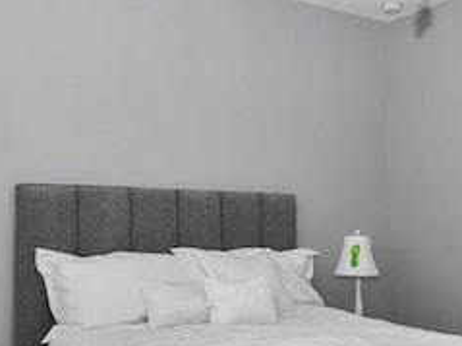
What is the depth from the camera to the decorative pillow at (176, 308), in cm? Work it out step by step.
Edge pixels: (144, 304), (208, 304)
Real span across the view ≈ 30.7 cm
Apparent span = 208 - 144 = 64 px
Focal length ≈ 660 px
Depth = focal length × real span / apparent span = 660 × 30.7 / 64 = 316.6 cm
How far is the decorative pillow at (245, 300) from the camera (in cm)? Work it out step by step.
Edge pixels: (207, 302), (275, 300)
Real span across the view ≈ 33.2 cm
Apparent span = √((275 - 207)² + (302 - 300)²) = 68 px
Depth = focal length × real span / apparent span = 660 × 33.2 / 68 = 322.2 cm
